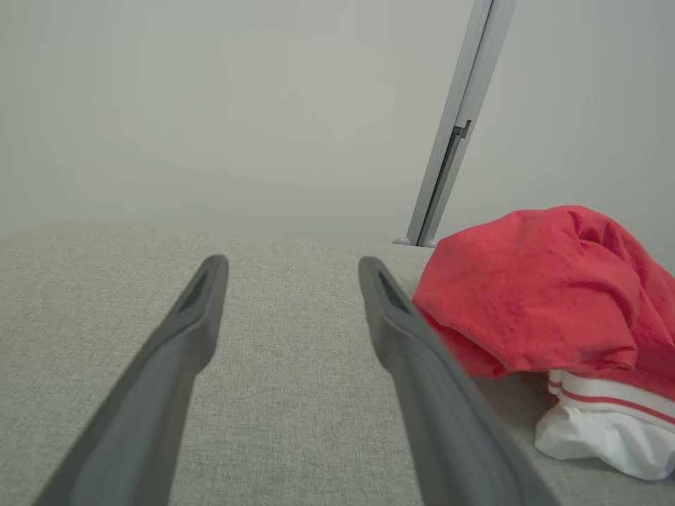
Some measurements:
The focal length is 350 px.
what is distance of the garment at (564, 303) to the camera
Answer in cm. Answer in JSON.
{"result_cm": 20.5}
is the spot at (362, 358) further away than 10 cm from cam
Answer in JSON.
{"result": true}
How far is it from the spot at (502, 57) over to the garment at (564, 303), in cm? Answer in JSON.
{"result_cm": 58.8}
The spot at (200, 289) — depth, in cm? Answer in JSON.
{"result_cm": 8.6}
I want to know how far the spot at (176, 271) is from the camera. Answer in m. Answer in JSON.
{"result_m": 0.327}
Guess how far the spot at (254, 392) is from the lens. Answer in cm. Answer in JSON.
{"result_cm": 22.4}
